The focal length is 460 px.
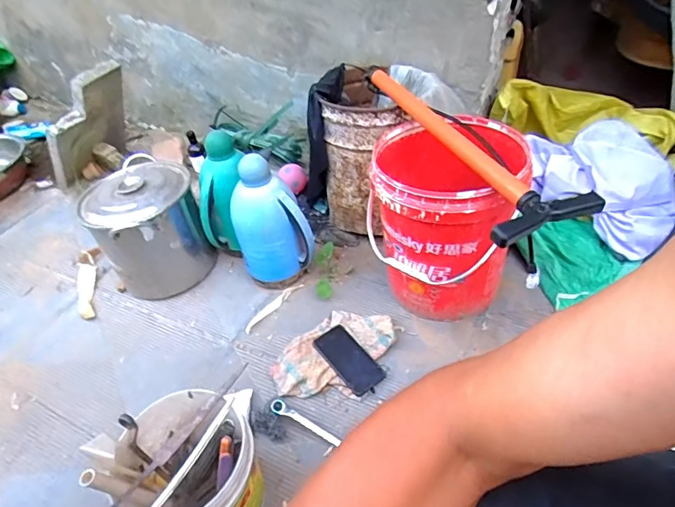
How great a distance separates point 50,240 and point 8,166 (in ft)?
1.902

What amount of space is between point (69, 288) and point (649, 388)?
140.2 cm

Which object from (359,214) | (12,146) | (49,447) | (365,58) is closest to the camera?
(49,447)

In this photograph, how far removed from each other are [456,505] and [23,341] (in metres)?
1.234

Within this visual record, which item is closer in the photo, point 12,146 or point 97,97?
point 97,97

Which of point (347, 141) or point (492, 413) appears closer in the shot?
point (492, 413)

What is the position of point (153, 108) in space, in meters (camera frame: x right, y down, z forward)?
(-0.838, -0.658, 2.082)

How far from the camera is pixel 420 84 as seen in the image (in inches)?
52.00

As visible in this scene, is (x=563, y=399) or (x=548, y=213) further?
(x=548, y=213)

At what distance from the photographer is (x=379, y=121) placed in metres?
1.088

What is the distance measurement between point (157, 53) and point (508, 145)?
5.030 feet

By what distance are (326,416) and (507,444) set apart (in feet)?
2.310

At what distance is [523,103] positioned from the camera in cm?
148.4

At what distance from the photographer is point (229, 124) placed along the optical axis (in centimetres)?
185.5

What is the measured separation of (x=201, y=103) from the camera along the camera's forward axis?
1950 millimetres

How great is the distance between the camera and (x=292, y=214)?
106.5 centimetres

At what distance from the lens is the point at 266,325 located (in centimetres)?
109.5

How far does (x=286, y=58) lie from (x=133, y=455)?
1366mm

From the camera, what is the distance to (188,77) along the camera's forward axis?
1884 millimetres

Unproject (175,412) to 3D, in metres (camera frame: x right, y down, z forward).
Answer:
(-0.282, 0.276, 0.797)

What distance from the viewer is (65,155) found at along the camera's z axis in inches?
63.23

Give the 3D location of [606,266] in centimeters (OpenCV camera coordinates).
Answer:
(62.4, 3.0, 106.1)

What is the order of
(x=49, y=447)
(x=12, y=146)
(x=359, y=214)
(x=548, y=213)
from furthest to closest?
(x=12, y=146) → (x=359, y=214) → (x=49, y=447) → (x=548, y=213)
